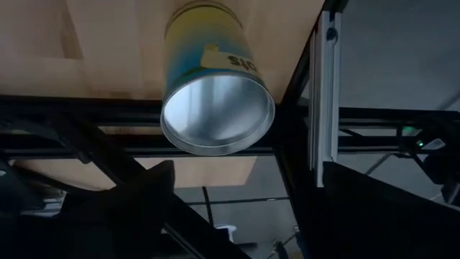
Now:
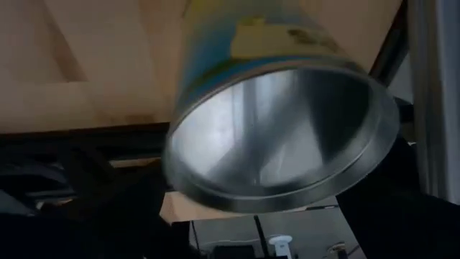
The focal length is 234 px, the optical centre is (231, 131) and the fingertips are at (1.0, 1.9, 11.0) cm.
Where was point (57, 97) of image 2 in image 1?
[54, 69]
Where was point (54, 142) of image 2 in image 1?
[46, 105]
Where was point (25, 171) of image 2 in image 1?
[15, 127]
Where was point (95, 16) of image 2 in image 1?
[103, 15]
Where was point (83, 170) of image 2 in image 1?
[75, 130]
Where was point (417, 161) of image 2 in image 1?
[308, 139]
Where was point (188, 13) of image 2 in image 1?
[172, 27]
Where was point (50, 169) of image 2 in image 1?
[44, 127]
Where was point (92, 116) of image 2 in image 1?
[81, 88]
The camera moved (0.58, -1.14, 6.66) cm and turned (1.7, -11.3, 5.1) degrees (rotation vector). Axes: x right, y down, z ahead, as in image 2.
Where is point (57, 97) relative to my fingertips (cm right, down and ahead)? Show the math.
Match in image 1: (54, 69)
Lens distortion: small
Without the rotation = (54, 69) rotated by (-1.7, 11.3, -5.1) degrees = (115, 95)
Shift in x = 115 - 57 = 58 px
Pixels from centre = 115 - 231 = -116 px
Depth = (focal length * move right - pixels from centre * move ahead) / shift = (234 * 0.58 - (-116) * 6.66) / 58 = (135.72 - (-772.56)) / 58 = 908.28 / 58 = 15.7 cm
Right of the camera = (x - centre x) * depth / focal length = (57 - 231) * 15.7 / 234 = -11.7 cm
Down from the camera = (y - centre y) * depth / focal length = (97 - 131) * 15.7 / 234 = -2.3 cm
Offset = (right, down, depth) - fingertips = (-11.7, -2.3, 15.7) - (1.0, 1.9, 11.0) = (-12.7, -4.2, 4.7) cm
Between the fingers? no
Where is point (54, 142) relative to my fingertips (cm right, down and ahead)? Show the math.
Match in image 1: (46, 105)
Lens distortion: small
Without the rotation = (46, 105) rotated by (-1.7, 11.3, -5.1) degrees = (111, 127)
Shift in x = 111 - 54 = 57 px
Pixels from centre = 111 - 231 = -120 px
Depth = (focal length * move right - pixels from centre * move ahead) / shift = (234 * 0.58 - (-120) * 6.66) / 57 = (135.72 - (-799.2)) / 57 = 934.92 / 57 = 16.4 cm
Right of the camera ~ -12.6 cm
Down from the camera ~ 0.7 cm
Offset = (right, down, depth) - fingertips = (-12.6, 0.7, 16.4) - (1.0, 1.9, 11.0) = (-13.6, -1.2, 5.4) cm
Between the fingers? no
